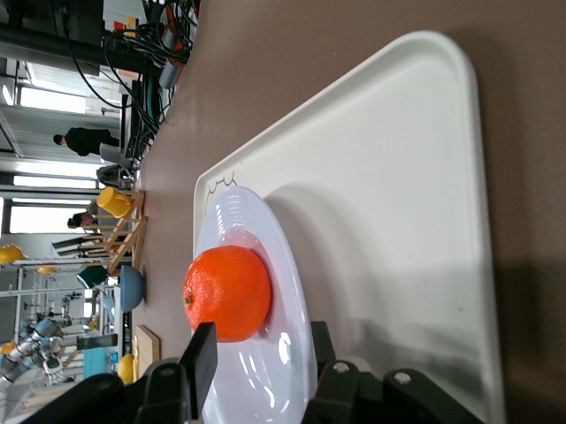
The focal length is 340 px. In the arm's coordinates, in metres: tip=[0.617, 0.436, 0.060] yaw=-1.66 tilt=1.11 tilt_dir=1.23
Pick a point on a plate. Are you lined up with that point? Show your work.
Plate: pixel (263, 383)
Spot straight below the gripper: (295, 333)
Error right in the picture: about -0.089 m
Error up in the picture: about -0.057 m
Picture right, in the arm's axes = (cos(yaw), sin(yaw)) = (cos(-1.66), sin(-1.66)) = (-0.089, -0.996)
Picture up, in the arm's axes = (-sin(yaw), cos(yaw)) = (0.996, -0.089)
Move = error right * picture right + error up * picture up = -0.089 * (-0.089, -0.996) + (-0.057) * (0.996, -0.089) = (-0.049, 0.094) m
Target = tip + move = (0.617, 0.436) + (-0.049, 0.094) = (0.568, 0.530) m
Length of the move = sqrt((-0.049)^2 + 0.094^2) = 0.106 m
Lined up (within 0.02 m)? 0.106 >= 0.02, so no
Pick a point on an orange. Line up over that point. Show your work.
Orange: pixel (226, 293)
Spot straight below the gripper: (295, 333)
Error right in the picture: about -0.077 m
Error up in the picture: about 0.012 m
Picture right, in the arm's axes = (cos(yaw), sin(yaw)) = (cos(-1.66), sin(-1.66)) = (-0.089, -0.996)
Picture up, in the arm's axes = (-sin(yaw), cos(yaw)) = (0.996, -0.089)
Move = error right * picture right + error up * picture up = -0.077 * (-0.089, -0.996) + 0.012 * (0.996, -0.089) = (0.019, 0.076) m
Target = tip + move = (0.617, 0.436) + (0.019, 0.076) = (0.636, 0.512) m
Length of the move = sqrt(0.019^2 + 0.076^2) = 0.078 m
Lined up already (within 0.02 m)? 0.078 >= 0.02, so no
